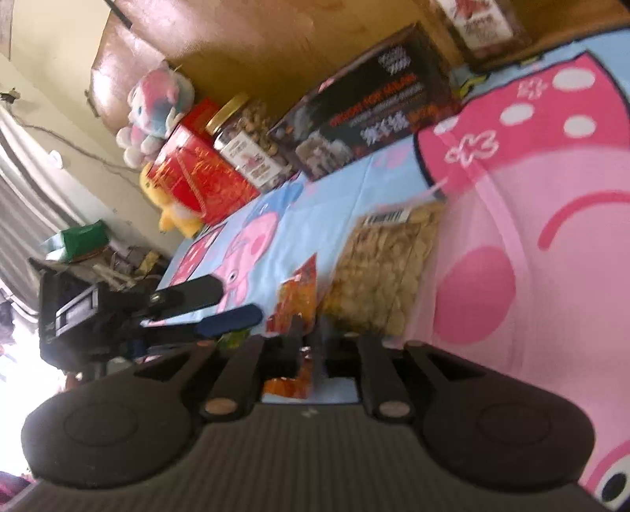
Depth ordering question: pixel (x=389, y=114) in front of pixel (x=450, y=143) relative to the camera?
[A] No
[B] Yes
A
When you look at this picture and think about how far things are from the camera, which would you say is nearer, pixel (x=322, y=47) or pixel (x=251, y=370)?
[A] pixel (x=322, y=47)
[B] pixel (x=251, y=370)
B
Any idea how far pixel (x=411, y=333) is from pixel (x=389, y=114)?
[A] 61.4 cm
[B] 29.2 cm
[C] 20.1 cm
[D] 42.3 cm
C
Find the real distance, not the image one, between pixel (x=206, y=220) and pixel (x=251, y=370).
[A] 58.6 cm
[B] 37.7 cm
A
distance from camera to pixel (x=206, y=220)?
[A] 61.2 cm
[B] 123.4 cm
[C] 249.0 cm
A
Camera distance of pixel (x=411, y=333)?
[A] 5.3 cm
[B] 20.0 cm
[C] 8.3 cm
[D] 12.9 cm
D
